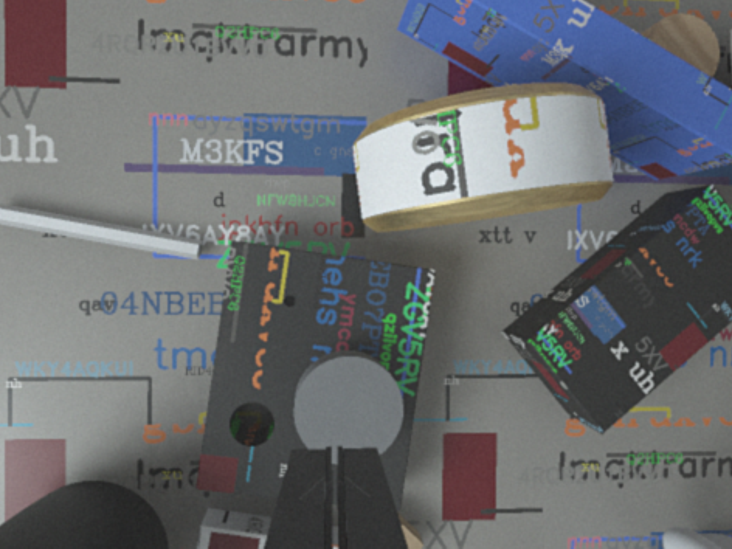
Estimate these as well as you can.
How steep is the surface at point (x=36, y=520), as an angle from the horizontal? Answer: 88°
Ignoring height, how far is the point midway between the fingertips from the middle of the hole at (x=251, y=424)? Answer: 34 mm
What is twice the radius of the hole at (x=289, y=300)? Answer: 4 mm
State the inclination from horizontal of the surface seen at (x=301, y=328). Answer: 0°
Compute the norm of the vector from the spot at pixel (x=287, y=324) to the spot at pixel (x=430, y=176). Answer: 85 mm
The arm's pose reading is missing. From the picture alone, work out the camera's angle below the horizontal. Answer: 84°
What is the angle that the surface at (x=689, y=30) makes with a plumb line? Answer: 90°
